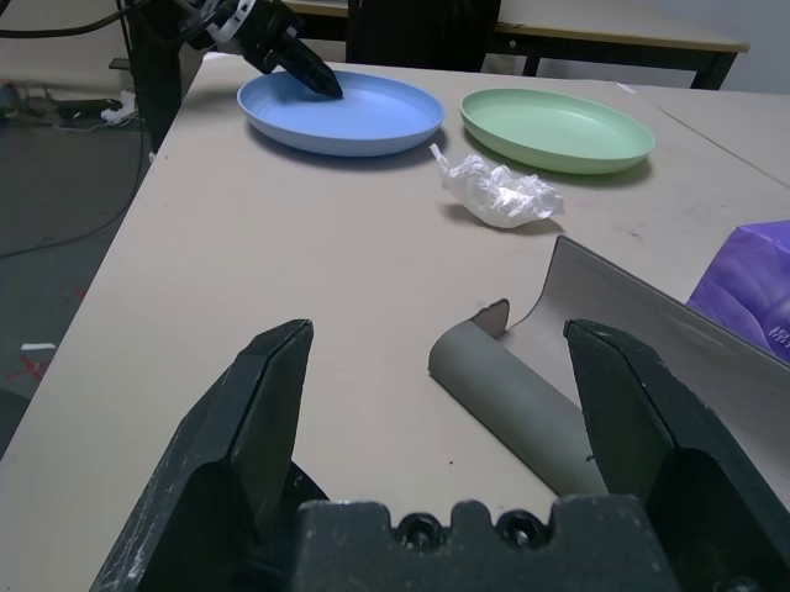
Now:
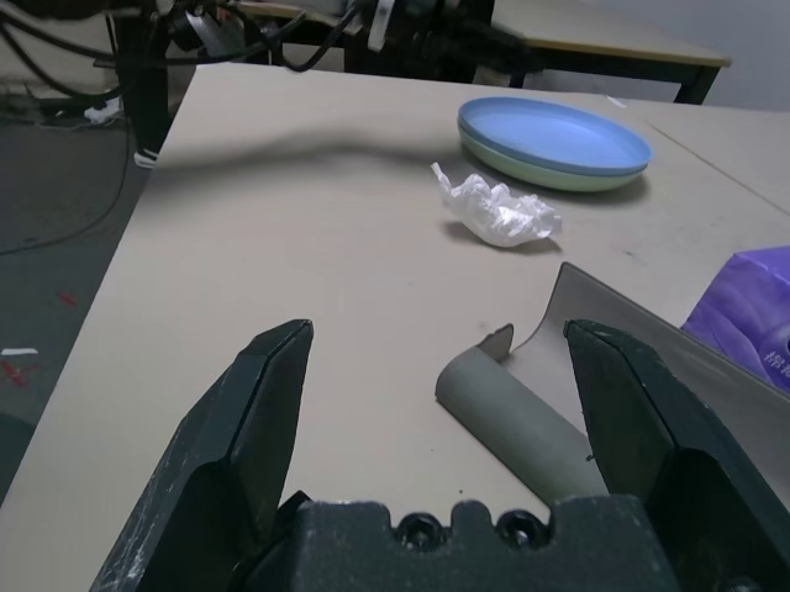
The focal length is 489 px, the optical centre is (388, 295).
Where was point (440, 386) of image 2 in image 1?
[432, 360]
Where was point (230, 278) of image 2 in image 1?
[227, 258]
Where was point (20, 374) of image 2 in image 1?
[39, 368]
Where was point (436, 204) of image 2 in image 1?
[436, 186]
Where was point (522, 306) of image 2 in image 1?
[519, 283]
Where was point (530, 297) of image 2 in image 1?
[529, 277]
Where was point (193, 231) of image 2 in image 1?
[192, 214]
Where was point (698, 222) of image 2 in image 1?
[706, 204]
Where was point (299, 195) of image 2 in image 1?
[299, 179]
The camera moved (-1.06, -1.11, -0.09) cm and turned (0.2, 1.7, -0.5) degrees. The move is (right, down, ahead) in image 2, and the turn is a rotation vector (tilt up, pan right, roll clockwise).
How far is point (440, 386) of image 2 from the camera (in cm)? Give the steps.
Same point in image 1: (432, 360)
Lens distortion: small
With the camera's turn undone = (432, 360) rotated by (-0.2, -1.7, 0.5) degrees = (417, 362)
Disparity in y = 362 - 386 = -24 px
Pixels from centre = 362 - 295 = 67 px
Depth = (focal length * move down - pixels from centre * move ahead) / disparity = (489 * (-1.11) - 67 * (-0.09)) / (-24) = (-542.79 - (-6.03)) / (-24) = -536.76 / (-24) = 22.4 cm
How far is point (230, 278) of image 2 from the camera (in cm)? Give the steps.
Same point in image 1: (227, 258)
Lens distortion: small
With the camera's turn undone = (227, 258) rotated by (-0.2, -1.7, 0.5) degrees = (211, 258)
Disparity in y = 258 - 278 = -20 px
Pixels from centre = 258 - 295 = -37 px
Depth = (focal length * move down - pixels from centre * move ahead) / disparity = (489 * (-1.11) - (-37) * (-0.09)) / (-20) = (-542.79 - 3.33) / (-20) = -546.12 / (-20) = 27.3 cm
